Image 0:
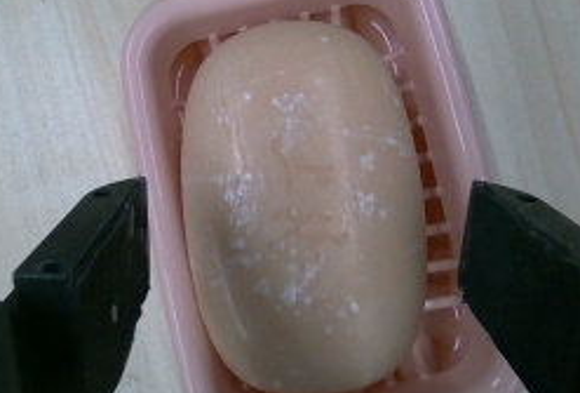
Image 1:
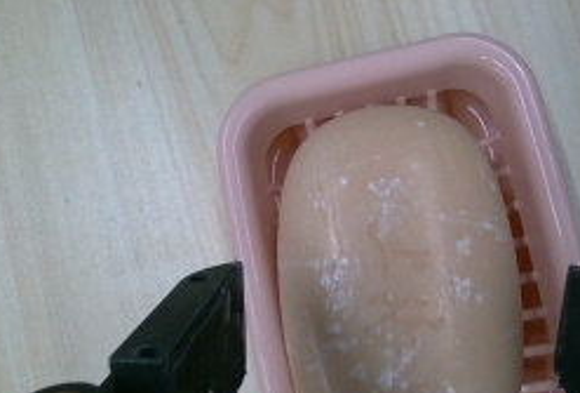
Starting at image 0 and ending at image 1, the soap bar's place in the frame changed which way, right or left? right
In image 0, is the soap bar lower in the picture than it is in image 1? no
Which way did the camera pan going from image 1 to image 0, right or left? right
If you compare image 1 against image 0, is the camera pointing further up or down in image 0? down
